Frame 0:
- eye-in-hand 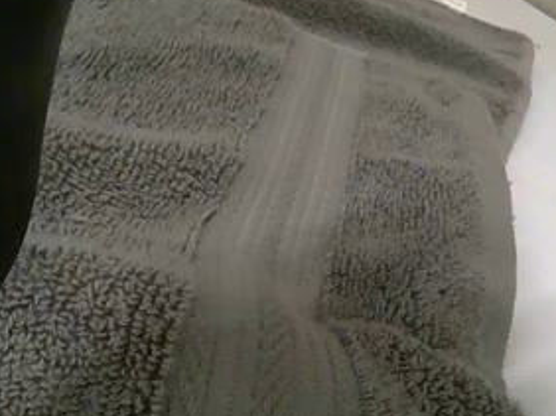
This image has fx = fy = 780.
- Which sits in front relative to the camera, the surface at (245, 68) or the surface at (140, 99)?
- The surface at (140, 99).
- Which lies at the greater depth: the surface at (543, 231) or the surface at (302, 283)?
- The surface at (543, 231).
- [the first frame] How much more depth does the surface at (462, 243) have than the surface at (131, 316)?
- 97 mm.
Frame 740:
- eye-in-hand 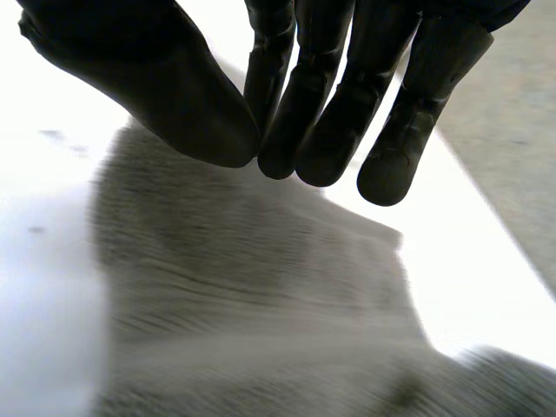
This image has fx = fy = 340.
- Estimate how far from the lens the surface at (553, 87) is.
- 588 mm.
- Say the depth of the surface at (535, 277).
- 540 mm.
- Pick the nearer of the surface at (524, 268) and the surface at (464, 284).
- The surface at (464, 284).
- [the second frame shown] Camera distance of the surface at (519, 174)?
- 606 mm.
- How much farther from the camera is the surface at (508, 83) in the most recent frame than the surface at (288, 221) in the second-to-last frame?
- 416 mm.
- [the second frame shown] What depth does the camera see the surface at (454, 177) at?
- 582 mm.
